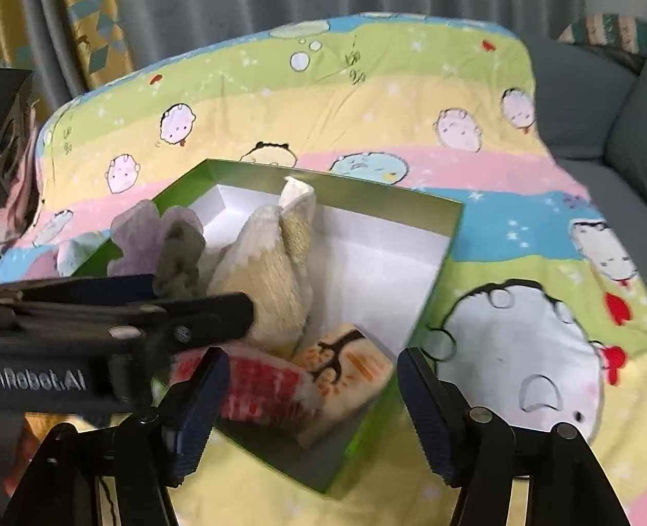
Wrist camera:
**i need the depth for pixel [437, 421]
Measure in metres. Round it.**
around 0.08 m

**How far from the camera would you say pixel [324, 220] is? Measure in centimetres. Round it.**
around 28 cm

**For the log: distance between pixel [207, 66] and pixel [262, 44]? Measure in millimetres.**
around 95 mm

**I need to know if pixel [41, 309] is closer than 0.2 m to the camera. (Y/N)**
Y

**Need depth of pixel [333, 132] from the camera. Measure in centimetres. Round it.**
around 44 cm

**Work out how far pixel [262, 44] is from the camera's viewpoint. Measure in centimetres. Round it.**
around 42 cm

